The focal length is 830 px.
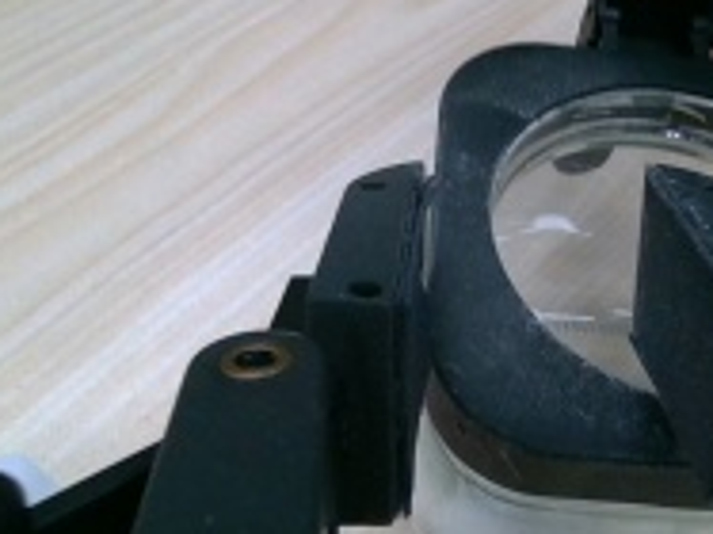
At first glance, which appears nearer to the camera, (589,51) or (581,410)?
(581,410)

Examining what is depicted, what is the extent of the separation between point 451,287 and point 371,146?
5.53 inches

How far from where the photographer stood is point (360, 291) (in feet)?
0.264

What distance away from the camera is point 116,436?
0.620 ft

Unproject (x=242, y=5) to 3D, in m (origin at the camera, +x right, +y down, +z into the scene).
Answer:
(-0.036, -0.084, 0.272)

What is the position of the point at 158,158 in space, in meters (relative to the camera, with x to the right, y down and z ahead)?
(-0.053, -0.030, 0.235)

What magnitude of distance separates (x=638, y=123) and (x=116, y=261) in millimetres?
135

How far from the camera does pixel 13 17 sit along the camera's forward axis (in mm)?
269

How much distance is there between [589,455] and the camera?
0.300ft

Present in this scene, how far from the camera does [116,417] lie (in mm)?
192

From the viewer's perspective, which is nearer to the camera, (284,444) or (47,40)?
(284,444)

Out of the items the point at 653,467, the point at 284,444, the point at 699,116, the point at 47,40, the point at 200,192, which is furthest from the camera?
the point at 47,40

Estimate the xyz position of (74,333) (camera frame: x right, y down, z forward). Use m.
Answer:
(-0.064, 0.015, 0.204)

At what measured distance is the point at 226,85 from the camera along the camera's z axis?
0.251 m

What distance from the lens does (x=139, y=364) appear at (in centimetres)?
19.9

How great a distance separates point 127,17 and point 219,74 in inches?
1.57

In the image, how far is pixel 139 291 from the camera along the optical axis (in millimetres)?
210

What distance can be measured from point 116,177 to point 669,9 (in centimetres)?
15.1

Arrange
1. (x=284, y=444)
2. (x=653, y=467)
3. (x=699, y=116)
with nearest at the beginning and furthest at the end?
(x=284, y=444) < (x=653, y=467) < (x=699, y=116)

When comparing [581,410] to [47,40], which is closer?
[581,410]

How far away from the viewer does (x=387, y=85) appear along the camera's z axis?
251mm

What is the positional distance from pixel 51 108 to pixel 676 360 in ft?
0.671

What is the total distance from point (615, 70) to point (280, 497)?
0.099 m
